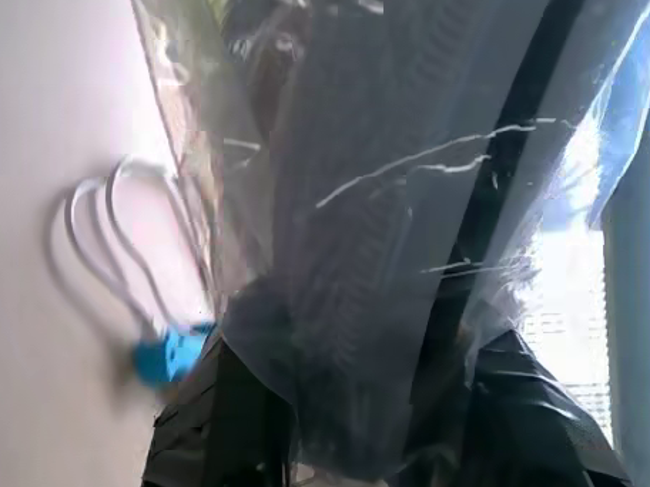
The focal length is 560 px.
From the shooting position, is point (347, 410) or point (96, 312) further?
point (96, 312)

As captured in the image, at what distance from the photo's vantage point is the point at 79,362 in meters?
0.289

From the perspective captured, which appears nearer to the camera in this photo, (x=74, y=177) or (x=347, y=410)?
(x=347, y=410)

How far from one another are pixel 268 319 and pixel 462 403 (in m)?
0.025

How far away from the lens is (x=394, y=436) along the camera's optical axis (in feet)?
0.230

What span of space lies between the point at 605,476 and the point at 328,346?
3.3 centimetres

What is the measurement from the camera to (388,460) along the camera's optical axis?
72 millimetres

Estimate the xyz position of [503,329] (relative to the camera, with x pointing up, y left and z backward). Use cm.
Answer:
(-1.1, -2.2, -7.1)

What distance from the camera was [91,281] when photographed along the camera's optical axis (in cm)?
31.7

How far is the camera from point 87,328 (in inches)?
11.94

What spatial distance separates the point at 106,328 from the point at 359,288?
290mm

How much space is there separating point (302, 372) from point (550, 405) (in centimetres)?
2.9

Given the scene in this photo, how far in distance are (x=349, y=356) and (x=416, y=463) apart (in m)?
0.018

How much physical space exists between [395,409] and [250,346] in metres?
0.019

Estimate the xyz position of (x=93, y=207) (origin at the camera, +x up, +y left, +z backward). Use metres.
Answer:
(0.022, 0.140, -0.330)

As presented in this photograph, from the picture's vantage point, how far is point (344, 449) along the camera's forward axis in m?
0.072

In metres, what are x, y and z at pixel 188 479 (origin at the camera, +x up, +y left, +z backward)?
(-0.025, 0.014, -0.058)

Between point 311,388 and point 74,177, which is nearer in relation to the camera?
point 311,388

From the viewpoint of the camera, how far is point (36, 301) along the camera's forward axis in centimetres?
27.4

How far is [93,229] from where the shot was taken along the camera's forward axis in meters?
0.327

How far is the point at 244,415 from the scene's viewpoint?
6.3 cm
